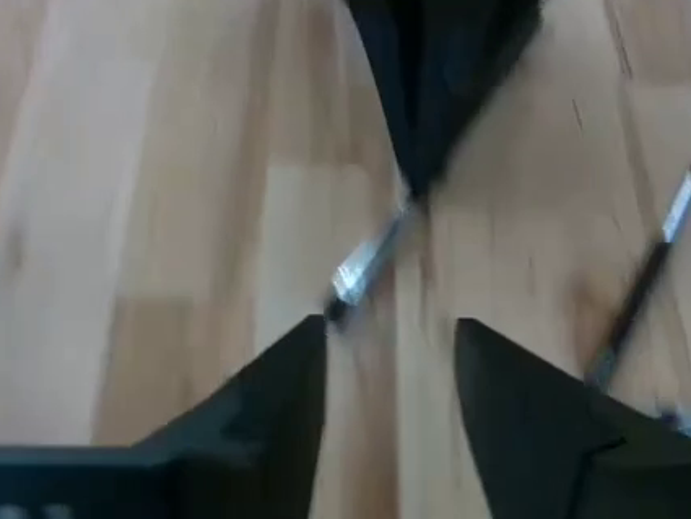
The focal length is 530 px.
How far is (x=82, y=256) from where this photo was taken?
0.546ft

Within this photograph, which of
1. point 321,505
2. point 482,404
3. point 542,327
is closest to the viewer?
point 482,404

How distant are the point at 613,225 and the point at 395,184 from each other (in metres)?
0.077

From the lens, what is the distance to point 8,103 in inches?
7.24

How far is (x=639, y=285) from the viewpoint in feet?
0.567

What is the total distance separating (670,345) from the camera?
0.167 m

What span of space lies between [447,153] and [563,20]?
0.096 metres

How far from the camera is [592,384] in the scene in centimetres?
16.1

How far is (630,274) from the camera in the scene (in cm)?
17.5

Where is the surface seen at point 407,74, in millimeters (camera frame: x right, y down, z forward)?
(18, -54, 153)

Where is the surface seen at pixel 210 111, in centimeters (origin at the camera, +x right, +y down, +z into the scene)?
(-4.8, -5.3, 18.7)

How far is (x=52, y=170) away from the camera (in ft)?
0.578

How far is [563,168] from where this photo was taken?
0.187 m

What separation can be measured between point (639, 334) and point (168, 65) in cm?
18.8

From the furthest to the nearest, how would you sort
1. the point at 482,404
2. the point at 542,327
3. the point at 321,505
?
the point at 542,327
the point at 321,505
the point at 482,404

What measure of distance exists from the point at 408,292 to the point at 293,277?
37 millimetres

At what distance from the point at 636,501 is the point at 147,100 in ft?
0.613

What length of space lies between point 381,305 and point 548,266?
0.058 meters

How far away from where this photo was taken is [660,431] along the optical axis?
0.206 feet

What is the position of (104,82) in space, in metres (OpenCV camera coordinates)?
(-0.087, -0.064, 0.189)

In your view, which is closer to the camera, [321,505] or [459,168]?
[321,505]

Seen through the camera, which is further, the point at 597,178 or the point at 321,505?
the point at 597,178

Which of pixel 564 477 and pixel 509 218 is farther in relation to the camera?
pixel 509 218
